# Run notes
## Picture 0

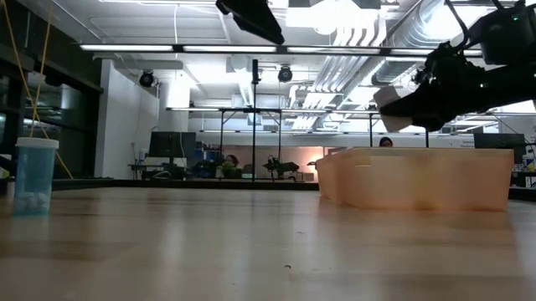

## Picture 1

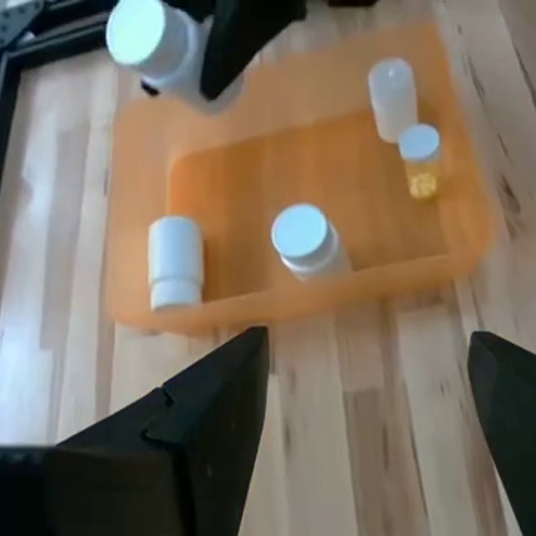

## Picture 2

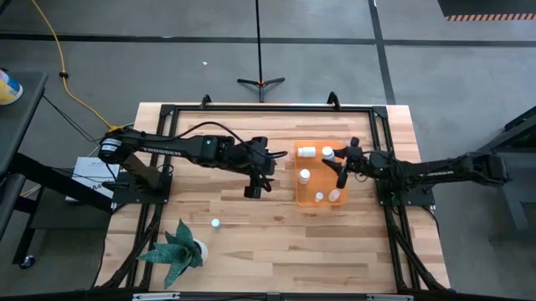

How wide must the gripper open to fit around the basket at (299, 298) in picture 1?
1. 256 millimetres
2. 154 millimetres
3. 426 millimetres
1. 256 millimetres
